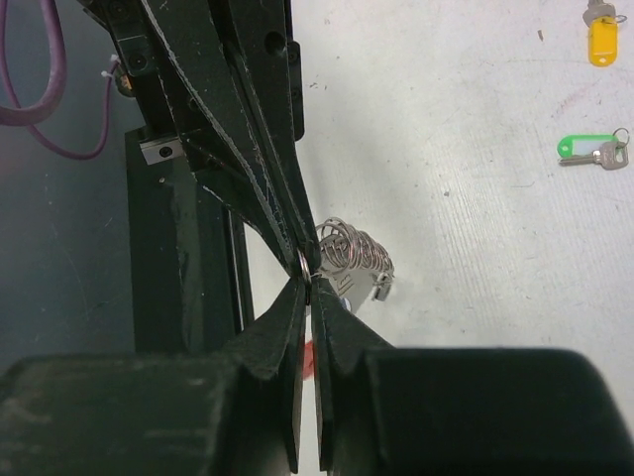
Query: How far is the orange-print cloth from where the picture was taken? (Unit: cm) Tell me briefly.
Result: I can't answer that: there isn't an orange-print cloth in the photo.
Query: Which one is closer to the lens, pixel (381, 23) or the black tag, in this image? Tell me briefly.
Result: I can't see the black tag here.
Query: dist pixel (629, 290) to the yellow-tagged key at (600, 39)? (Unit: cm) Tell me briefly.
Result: Just about 23.6 cm.
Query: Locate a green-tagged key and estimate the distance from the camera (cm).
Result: (586, 151), 35.0 cm
